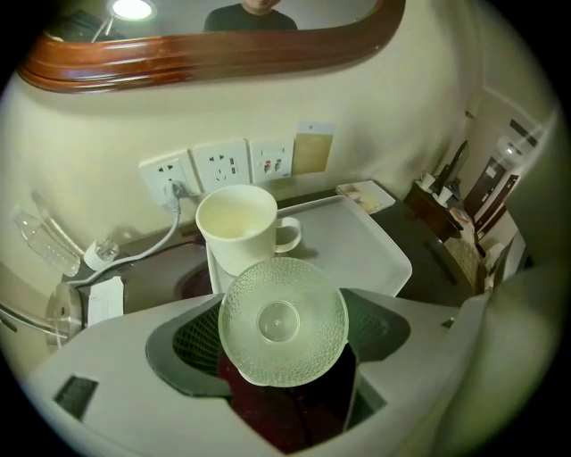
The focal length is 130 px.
Looking at pixel (290, 137) and pixel (249, 123), the camera sits closer to pixel (249, 123).
Looking at pixel (244, 189) and the tray seen at (374, 251), the camera sits closer to pixel (244, 189).
Looking at pixel (186, 270) and pixel (270, 203), the camera sits closer to pixel (270, 203).
Looking at pixel (194, 215) and pixel (236, 197), the camera sits closer to pixel (236, 197).
The real-world distance between the tray seen at (374, 251) and pixel (244, 189) is approximately 0.254 m.
